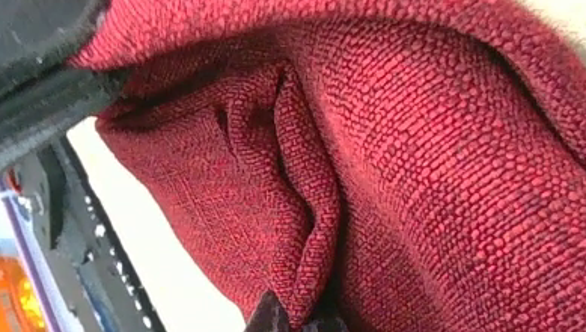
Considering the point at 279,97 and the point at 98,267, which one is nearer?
the point at 279,97

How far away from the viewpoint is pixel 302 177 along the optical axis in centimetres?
11.8

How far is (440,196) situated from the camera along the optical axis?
3.40 inches

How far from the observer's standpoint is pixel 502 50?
0.272 ft

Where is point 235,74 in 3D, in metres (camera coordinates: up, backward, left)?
(0.016, -0.120, 0.010)

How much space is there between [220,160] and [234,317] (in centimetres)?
9.1

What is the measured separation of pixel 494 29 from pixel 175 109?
0.222 feet

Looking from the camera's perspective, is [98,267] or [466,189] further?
[98,267]

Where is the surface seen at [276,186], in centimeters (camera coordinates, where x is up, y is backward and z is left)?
(-0.4, -12.3, 0.3)

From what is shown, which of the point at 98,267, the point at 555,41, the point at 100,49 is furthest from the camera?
the point at 98,267

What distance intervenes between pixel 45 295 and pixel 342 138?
0.416 meters

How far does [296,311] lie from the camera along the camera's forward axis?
4.88 inches

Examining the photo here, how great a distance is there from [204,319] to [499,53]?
168 millimetres

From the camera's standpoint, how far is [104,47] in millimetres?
101

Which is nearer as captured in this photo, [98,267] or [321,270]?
[321,270]

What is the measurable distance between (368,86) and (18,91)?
0.052m

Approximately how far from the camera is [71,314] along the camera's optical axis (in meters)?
0.390

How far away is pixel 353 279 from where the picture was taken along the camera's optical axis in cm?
11.9

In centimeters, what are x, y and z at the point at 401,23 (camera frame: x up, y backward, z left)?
(1.9, -8.8, -1.4)

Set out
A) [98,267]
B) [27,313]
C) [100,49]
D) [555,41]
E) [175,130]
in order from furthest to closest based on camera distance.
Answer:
[27,313], [98,267], [175,130], [100,49], [555,41]

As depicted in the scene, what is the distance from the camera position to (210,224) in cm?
14.2

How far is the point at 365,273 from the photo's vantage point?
0.115 metres

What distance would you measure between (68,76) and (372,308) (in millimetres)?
64
